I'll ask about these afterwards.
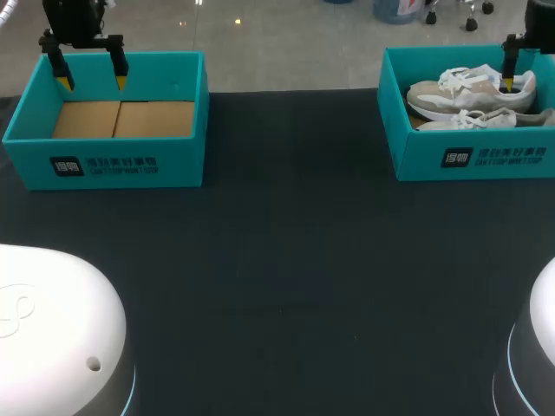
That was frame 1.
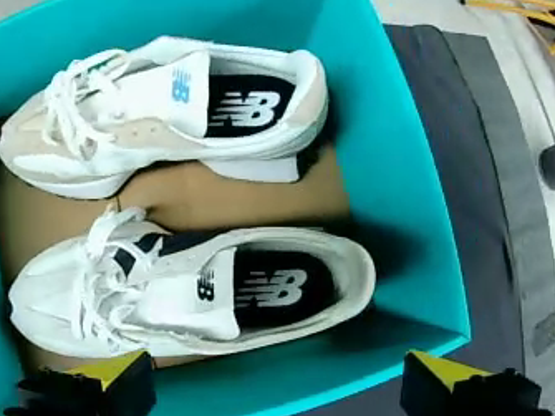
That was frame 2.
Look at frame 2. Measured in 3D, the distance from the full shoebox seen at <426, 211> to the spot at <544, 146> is one hundred seventy-four centimetres.
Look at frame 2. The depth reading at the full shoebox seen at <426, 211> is twenty-one centimetres.
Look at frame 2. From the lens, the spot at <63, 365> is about twenty-six centimetres away.
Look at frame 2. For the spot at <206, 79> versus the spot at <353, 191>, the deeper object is the spot at <353, 191>.
